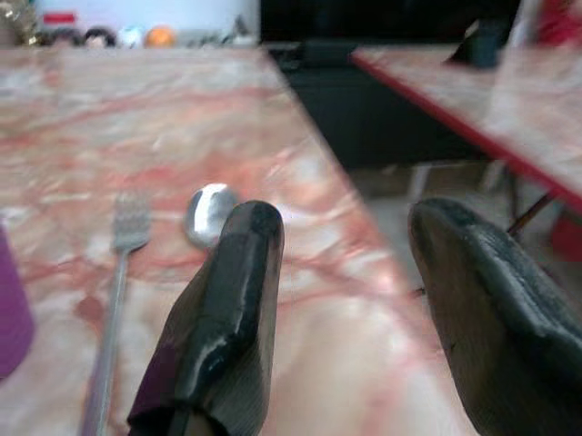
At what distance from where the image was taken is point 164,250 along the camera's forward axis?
8.83 inches

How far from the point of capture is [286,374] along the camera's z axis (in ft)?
0.518

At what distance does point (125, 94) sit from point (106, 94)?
2.6 centimetres

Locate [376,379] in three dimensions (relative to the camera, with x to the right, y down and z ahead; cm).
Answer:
(3.8, 7.0, 15.7)

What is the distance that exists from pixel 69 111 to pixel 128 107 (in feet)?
0.212

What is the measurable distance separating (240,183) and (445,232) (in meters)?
0.226

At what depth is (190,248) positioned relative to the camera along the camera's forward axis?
0.226m

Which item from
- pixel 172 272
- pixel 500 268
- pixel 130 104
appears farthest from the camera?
pixel 130 104

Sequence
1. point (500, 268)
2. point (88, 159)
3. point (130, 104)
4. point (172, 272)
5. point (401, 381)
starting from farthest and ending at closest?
point (130, 104)
point (88, 159)
point (172, 272)
point (401, 381)
point (500, 268)

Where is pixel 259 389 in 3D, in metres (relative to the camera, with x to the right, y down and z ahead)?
(-0.005, 0.030, 0.064)

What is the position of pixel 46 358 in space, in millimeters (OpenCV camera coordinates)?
(-108, 63, 162)

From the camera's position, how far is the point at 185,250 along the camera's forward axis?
0.225 m

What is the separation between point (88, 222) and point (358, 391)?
20.2cm

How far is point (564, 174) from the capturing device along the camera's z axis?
0.326 meters

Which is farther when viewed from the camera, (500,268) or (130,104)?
(130,104)

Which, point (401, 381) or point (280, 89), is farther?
point (280, 89)

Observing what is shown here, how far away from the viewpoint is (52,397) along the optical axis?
0.484 ft

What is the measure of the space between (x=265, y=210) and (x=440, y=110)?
1.485ft

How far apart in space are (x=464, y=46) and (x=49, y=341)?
83.9 cm

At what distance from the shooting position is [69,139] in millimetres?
360

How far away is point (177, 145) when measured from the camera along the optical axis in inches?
13.76

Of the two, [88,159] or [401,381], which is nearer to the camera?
[401,381]

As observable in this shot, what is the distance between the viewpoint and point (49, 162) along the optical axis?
0.320 metres
